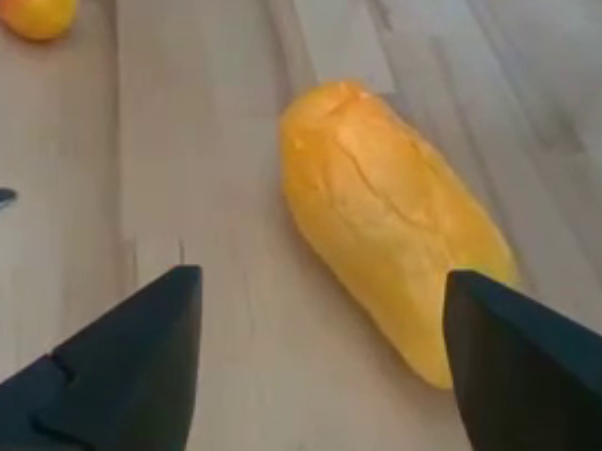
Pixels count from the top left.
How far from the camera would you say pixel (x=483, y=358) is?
Measured from the camera, pixel (x=483, y=358) is 0.093 metres away.

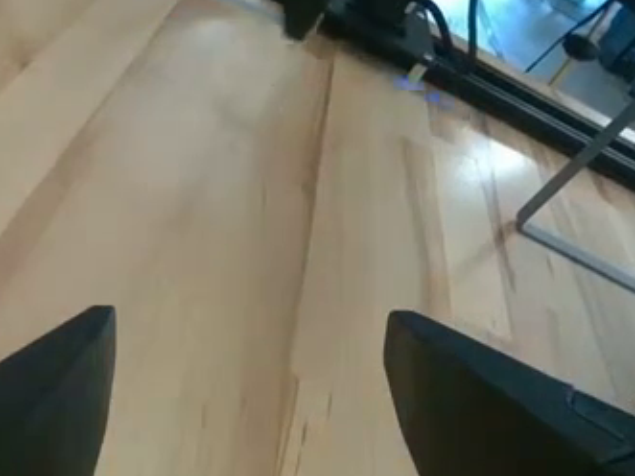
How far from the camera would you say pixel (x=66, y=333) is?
Measured from the camera, pixel (x=66, y=333) is 0.088 metres away.

